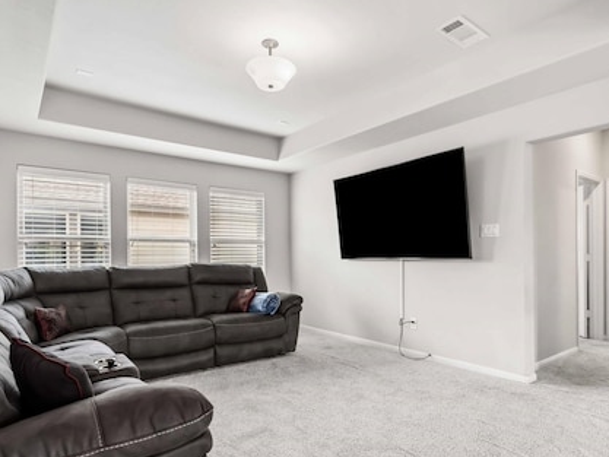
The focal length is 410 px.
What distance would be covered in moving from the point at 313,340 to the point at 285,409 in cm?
240

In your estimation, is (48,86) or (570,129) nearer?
(570,129)

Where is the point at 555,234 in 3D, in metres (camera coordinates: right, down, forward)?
(2.60, 0.07, 4.23)

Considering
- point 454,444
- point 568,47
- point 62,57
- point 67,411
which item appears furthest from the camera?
point 62,57

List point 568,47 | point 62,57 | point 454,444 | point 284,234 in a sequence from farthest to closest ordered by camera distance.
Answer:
point 284,234 > point 62,57 > point 568,47 > point 454,444

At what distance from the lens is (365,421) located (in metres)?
2.59

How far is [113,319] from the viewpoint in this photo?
3943 millimetres

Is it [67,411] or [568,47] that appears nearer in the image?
[67,411]

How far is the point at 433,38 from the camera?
3.21 meters

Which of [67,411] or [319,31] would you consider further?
[319,31]

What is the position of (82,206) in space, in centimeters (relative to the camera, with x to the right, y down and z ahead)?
(-257, -24, 476)

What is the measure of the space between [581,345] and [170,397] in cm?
521

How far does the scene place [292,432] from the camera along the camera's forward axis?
2.42 meters

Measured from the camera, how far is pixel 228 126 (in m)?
5.18

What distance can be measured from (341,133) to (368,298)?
200 centimetres

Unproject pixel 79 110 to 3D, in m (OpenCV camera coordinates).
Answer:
(-2.25, -1.17, 4.20)

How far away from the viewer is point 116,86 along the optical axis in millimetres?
4018

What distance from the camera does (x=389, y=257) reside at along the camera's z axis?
4489 millimetres

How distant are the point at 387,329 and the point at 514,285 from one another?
1619mm

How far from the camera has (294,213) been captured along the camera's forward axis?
6.37 m

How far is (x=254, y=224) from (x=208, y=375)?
2.87 metres

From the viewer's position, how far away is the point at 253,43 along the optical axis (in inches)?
128

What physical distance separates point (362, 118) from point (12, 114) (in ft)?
11.0
